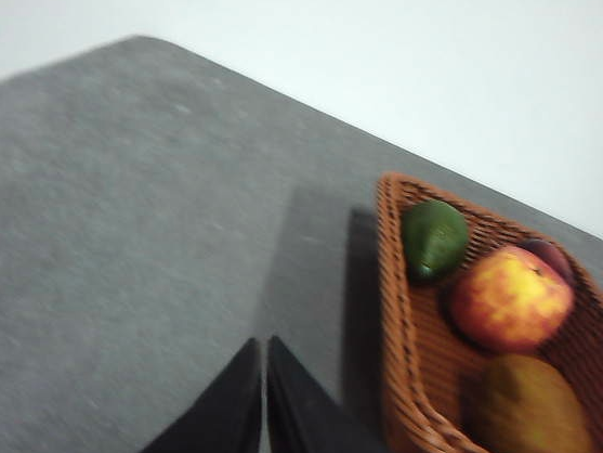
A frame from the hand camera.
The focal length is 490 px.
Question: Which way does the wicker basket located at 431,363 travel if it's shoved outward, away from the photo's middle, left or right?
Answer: right

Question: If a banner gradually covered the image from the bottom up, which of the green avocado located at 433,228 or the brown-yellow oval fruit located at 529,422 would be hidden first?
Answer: the brown-yellow oval fruit

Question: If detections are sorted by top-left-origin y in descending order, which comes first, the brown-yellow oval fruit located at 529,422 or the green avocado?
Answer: the brown-yellow oval fruit

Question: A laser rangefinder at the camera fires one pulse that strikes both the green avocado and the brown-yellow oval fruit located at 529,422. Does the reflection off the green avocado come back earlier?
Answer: no

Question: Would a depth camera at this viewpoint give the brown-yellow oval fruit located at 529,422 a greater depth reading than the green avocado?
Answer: no

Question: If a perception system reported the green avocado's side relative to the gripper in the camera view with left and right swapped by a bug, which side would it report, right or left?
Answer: left

